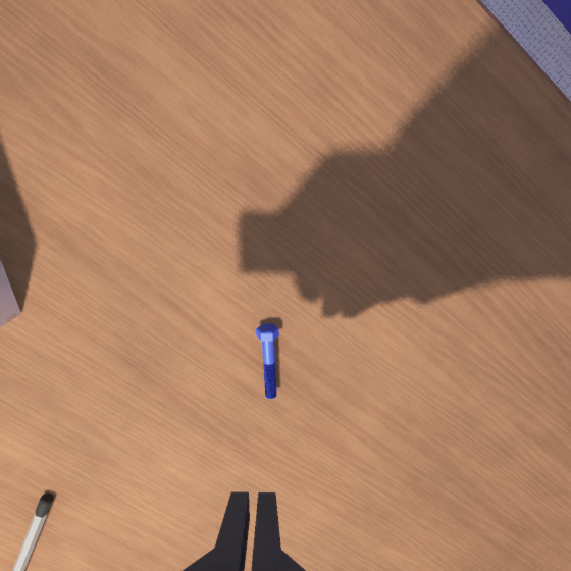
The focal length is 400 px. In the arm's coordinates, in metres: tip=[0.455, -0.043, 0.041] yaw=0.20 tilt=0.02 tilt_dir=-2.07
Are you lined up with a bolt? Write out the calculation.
Bolt: at (268, 357)
Going straight down, the gripper lands at: (269, 367)
Offset right in the picture ≈ 0.000 m
Offset up in the picture ≈ 0.006 m
Picture right, in the arm's axes = (cos(yaw), sin(yaw)) = (cos(0.20), sin(0.20)) = (0.980, 0.199)
Picture up, in the arm's axes = (-sin(yaw), cos(yaw)) = (-0.199, 0.980)
Move = offset right × picture right + offset up × picture up = 0.000 × (0.980, 0.199) + 0.006 × (-0.199, 0.980) = (-0.001, 0.006) m
Target = tip + move = (0.455, -0.043) + (-0.001, 0.006) = (0.454, -0.037) m
Length of the move = √((-0.001)² + 0.006²) = 0.006 m
Lined up (within 0.02 m)? 0.006 < 0.02, so yes
